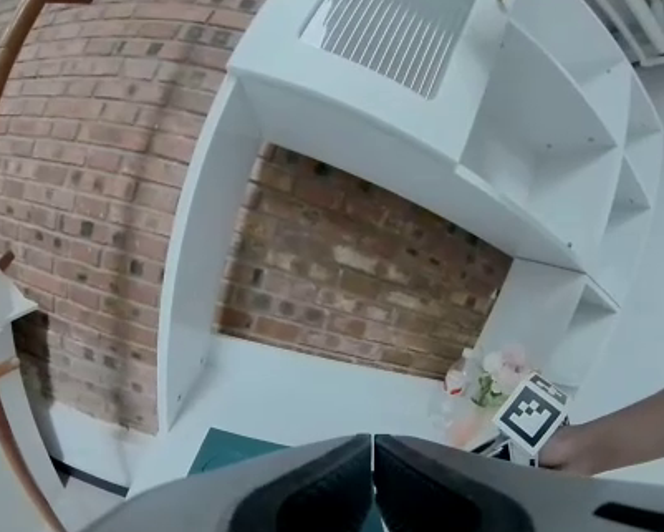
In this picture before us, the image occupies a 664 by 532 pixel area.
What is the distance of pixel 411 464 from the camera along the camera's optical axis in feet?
0.217

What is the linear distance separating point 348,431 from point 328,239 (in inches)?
17.43

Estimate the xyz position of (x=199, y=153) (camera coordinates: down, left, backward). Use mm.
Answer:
(-132, 152, -275)

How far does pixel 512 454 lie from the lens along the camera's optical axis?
0.594 ft

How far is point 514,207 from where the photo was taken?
327 mm

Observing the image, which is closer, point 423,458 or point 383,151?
point 423,458

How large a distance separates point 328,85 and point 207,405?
53.9 centimetres

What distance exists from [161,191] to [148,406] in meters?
0.615

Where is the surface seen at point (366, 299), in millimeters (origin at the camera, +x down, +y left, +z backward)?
(87, -91, -654)

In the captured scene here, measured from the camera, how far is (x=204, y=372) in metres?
0.510

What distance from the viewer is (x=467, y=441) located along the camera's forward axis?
0.466 metres

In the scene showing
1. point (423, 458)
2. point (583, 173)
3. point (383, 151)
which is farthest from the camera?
point (583, 173)

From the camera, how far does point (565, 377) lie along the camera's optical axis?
50.9 cm

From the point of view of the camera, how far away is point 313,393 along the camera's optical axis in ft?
1.822

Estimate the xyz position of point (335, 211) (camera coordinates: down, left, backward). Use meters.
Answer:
(-0.132, -0.007, -0.608)

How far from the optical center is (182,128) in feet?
1.768

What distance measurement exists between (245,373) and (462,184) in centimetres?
58.2

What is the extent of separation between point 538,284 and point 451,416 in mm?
404

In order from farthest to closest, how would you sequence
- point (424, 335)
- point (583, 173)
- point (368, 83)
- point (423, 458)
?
point (424, 335) → point (583, 173) → point (368, 83) → point (423, 458)

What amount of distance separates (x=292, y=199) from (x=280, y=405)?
461 millimetres

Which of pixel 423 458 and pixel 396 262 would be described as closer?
pixel 423 458

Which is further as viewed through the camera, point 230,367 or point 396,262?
point 396,262

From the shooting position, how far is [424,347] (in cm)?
70.4
